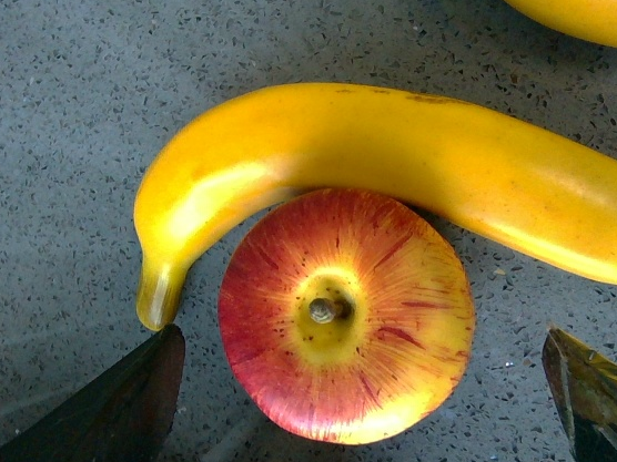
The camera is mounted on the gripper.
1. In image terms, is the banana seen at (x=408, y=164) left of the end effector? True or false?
false
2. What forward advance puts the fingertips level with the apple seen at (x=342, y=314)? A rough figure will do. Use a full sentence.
Along where the gripper points, the separation between its tips and the apple seen at (x=342, y=314) is 10 mm.
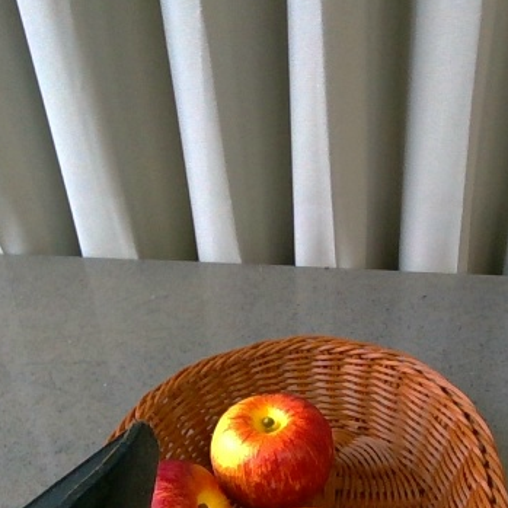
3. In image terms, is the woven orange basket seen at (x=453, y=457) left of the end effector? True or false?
false
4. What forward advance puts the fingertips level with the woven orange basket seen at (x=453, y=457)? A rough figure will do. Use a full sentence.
Along where the gripper points, the separation between its tips and the woven orange basket seen at (x=453, y=457) is 192 mm.
